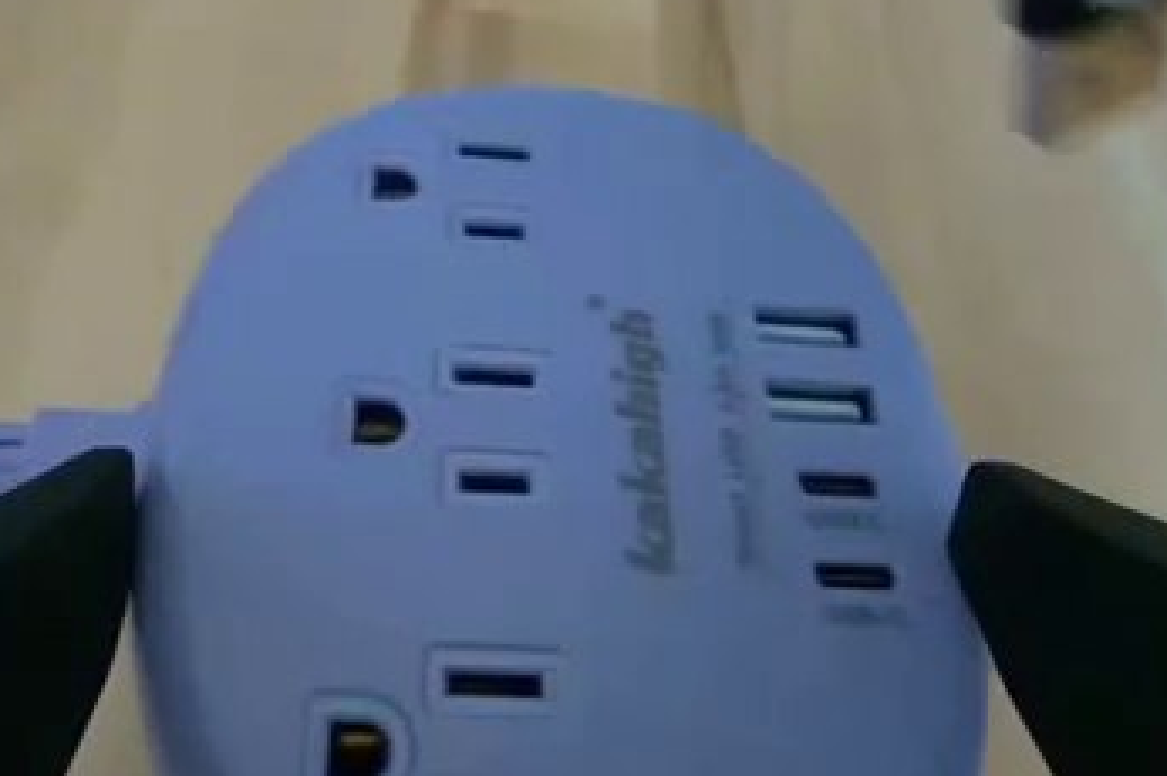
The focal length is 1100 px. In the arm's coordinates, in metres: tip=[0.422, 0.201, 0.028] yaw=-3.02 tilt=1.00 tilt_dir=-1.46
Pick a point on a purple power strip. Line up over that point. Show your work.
Purple power strip: at (531, 494)
Going straight down, the gripper lands at: (557, 513)
Error right in the image: about -0.003 m
Error up in the image: about 0.001 m
Image right, in the arm's axes = (cos(yaw), sin(yaw)) = (cos(-3.02), sin(-3.02)) = (-0.993, -0.121)
Image up, in the arm's axes = (-sin(yaw), cos(yaw)) = (0.121, -0.993)
Move = error right * image right + error up * image up = -0.003 * (-0.993, -0.121) + 0.001 * (0.121, -0.993) = (0.003, -0.001) m
Goal = tip + move = (0.422, 0.201) + (0.003, -0.001) = (0.425, 0.200) m
Length of the move = sqrt(0.003^2 + (-0.001)^2) = 0.003 m
Already lined up (within 0.02 m)? 0.003 < 0.02, so yes
